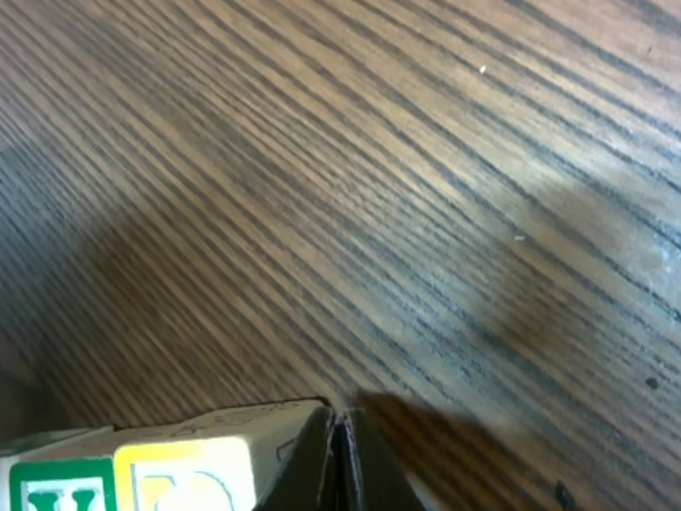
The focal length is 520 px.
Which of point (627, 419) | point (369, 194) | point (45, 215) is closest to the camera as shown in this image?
point (627, 419)

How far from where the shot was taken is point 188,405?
126 millimetres

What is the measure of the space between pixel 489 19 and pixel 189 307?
0.312 feet

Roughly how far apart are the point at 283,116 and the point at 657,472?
0.105 metres

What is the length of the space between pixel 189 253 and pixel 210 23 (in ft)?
0.197

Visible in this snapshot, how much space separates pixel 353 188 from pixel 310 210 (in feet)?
0.037

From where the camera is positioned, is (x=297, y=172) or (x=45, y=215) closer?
(x=297, y=172)

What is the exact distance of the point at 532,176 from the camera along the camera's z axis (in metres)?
0.102

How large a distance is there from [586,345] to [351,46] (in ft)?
0.265

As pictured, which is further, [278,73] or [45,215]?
[45,215]

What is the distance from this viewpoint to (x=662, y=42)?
0.312 ft

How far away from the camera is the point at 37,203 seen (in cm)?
15.0

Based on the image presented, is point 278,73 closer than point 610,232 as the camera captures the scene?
No

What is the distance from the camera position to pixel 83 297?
14.1 cm

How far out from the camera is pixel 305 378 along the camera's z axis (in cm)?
11.6

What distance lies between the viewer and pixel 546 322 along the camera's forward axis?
0.325ft

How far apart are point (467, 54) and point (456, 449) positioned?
0.267 ft

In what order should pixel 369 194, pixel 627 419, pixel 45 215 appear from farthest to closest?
pixel 45 215 > pixel 369 194 > pixel 627 419

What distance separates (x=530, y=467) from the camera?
98 millimetres

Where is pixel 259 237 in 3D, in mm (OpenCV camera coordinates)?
(-19, -4, 123)

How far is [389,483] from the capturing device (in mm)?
65

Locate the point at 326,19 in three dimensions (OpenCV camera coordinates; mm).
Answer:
(-3, -56, 120)

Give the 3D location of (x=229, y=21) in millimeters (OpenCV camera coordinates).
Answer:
(-28, -60, 130)
